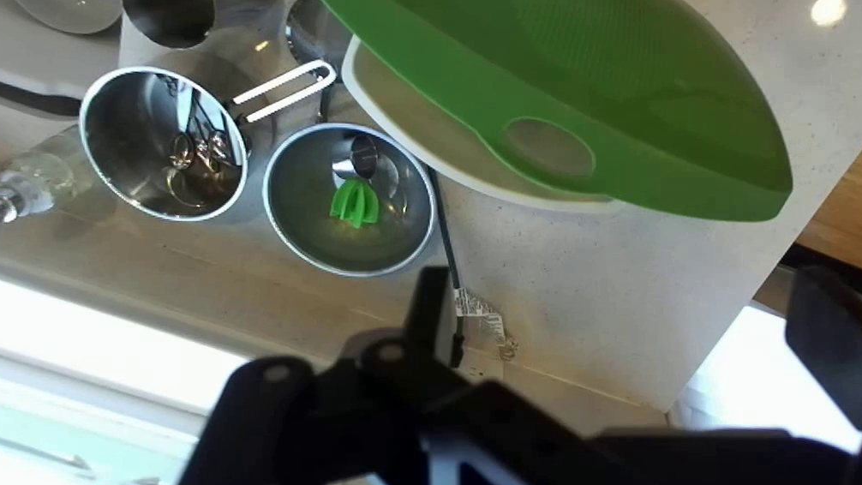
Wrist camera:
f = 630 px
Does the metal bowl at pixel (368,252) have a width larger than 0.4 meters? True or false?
False.
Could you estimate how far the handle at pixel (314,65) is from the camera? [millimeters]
The handle at pixel (314,65) sits about 595 millimeters away.
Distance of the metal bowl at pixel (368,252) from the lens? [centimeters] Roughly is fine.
Looks like 77 centimeters.
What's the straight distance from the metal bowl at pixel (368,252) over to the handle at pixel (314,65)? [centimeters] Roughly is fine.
Around 26 centimeters, point to point.
